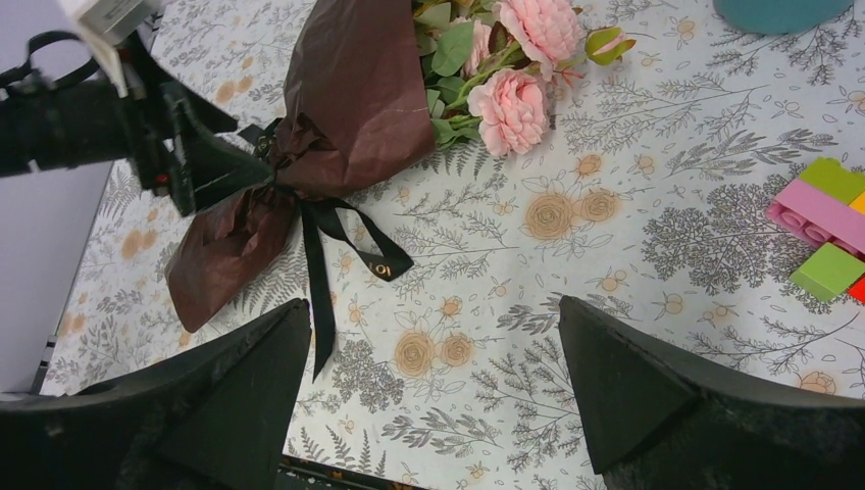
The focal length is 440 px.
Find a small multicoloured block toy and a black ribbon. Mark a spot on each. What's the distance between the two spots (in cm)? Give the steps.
Small multicoloured block toy: pixel (818, 206), depth ~ 27.6 cm
Black ribbon: pixel (389, 264), depth ~ 43.2 cm
Gap in the image plane ~ 29.1 cm
Depth gap = 43.2 - 27.6 = 15.6 cm
Total distance = sqrt(gap in the image plane**2 + depth gap**2) = sqrt(29.1**2 + 15.6**2) = 33.0 cm
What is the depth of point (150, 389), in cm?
7.1
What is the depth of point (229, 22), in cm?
70.9
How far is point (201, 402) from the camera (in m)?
0.081
